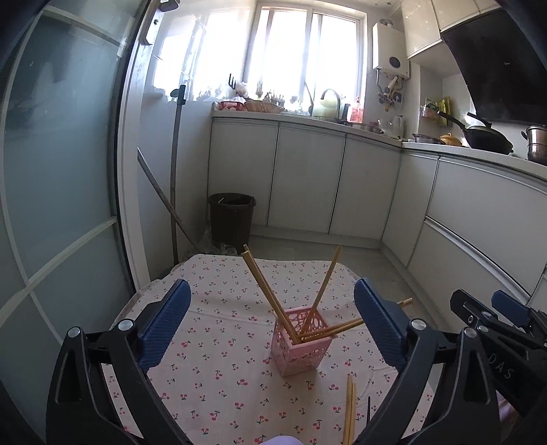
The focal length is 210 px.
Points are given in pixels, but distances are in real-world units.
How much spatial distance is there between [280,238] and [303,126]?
2.392 feet

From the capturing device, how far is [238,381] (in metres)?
0.269

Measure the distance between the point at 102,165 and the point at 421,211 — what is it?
1.287 meters

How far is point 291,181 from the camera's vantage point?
1245 millimetres

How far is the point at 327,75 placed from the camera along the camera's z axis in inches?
59.86

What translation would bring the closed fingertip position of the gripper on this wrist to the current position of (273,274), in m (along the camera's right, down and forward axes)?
(0.001, 0.104, 0.436)

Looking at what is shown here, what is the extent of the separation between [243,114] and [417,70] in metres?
1.536

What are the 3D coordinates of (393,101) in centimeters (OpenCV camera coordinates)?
(108.1, -109.9, 144.4)

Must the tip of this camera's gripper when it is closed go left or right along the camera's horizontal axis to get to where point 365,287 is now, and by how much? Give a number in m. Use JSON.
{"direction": "right", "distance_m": 0.046}

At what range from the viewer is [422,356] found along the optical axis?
0.152ft

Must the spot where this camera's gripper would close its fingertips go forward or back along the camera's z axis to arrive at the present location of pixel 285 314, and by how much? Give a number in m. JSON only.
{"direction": "forward", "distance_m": 0.163}

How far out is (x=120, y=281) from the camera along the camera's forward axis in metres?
0.389

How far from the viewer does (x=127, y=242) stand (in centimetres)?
39.3

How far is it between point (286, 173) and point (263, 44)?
1.423m

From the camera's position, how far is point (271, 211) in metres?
1.320

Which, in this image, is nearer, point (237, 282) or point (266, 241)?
point (237, 282)

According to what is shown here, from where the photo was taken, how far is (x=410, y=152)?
1.033 metres

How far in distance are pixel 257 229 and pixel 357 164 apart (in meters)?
0.758

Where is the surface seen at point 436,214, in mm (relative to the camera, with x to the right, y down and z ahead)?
(791, -45, 798)

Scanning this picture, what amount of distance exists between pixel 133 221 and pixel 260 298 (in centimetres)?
34.8

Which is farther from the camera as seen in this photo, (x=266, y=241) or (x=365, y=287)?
(x=266, y=241)

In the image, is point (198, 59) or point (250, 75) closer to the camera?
point (198, 59)

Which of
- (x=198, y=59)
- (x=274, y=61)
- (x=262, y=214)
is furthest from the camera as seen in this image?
(x=274, y=61)

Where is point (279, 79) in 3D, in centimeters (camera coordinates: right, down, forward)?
(5.7, -128.8, 157.2)

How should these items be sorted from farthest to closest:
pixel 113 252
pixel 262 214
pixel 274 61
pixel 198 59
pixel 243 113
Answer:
pixel 274 61 > pixel 262 214 > pixel 243 113 > pixel 198 59 > pixel 113 252

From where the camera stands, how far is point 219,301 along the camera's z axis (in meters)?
0.445

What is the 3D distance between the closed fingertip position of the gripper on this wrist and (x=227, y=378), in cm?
26.8
